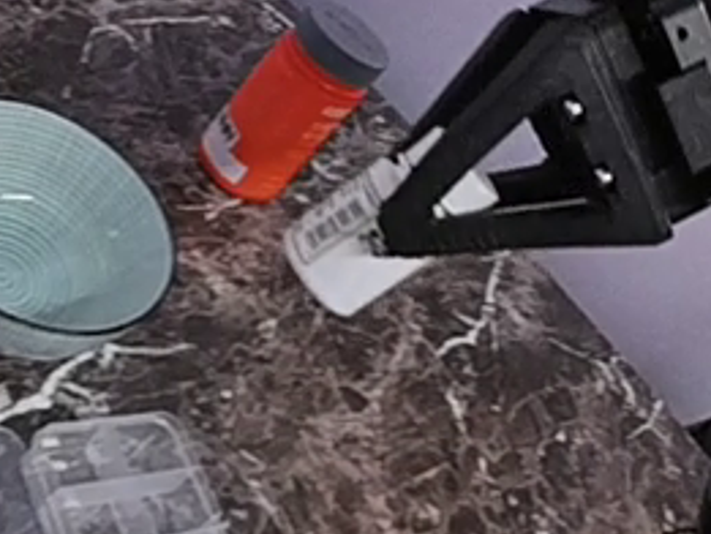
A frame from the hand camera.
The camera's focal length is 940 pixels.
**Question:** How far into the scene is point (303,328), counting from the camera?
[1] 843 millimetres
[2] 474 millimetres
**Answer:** 2

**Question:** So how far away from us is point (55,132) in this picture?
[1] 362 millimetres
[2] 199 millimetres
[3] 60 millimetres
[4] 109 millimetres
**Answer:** 1

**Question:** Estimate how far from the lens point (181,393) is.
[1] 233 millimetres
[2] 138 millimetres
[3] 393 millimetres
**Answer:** 3

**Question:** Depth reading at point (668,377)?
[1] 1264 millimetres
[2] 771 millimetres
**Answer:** 2

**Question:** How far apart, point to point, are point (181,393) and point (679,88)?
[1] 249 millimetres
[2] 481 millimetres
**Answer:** 1

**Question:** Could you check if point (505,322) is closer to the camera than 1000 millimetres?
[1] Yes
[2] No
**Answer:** 1

